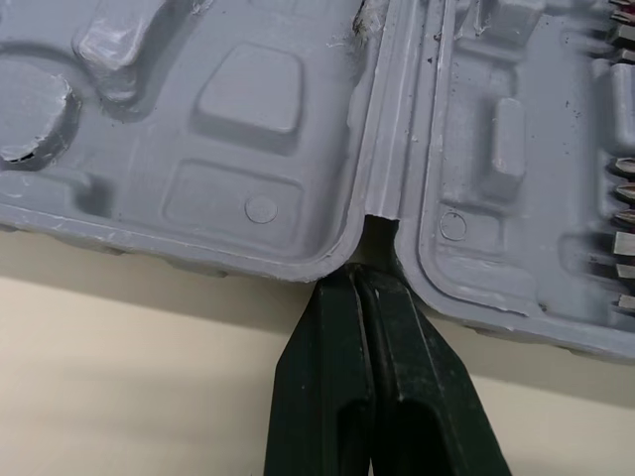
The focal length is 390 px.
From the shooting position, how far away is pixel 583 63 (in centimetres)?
12.6

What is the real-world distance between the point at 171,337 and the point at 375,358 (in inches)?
2.22

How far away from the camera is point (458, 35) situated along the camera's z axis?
0.389 feet

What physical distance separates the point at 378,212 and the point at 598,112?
0.087 metres

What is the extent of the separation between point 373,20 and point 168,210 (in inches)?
2.97

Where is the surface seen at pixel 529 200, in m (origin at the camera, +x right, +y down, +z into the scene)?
(0.060, -0.012, 0.109)

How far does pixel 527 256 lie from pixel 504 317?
0.095ft

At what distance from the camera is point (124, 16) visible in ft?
0.330

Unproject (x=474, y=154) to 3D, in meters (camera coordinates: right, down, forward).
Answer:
(0.044, -0.025, 0.109)

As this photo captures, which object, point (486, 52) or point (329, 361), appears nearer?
point (329, 361)

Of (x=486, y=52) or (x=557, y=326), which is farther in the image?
(x=486, y=52)

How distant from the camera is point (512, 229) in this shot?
106 millimetres

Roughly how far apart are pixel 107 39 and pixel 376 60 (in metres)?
0.070

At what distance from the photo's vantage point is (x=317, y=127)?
0.106 metres

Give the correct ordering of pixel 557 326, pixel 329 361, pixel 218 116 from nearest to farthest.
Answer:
pixel 329 361, pixel 557 326, pixel 218 116

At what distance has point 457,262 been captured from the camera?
91 millimetres

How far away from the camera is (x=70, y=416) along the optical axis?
8.9cm

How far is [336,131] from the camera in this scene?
0.106 m

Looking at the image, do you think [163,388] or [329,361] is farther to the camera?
[163,388]

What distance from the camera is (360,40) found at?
111mm

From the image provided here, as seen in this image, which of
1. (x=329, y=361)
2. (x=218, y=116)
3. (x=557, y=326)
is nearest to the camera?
(x=329, y=361)

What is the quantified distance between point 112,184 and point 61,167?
0.52 inches

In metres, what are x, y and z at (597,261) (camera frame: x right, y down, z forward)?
(0.078, 0.006, 0.107)
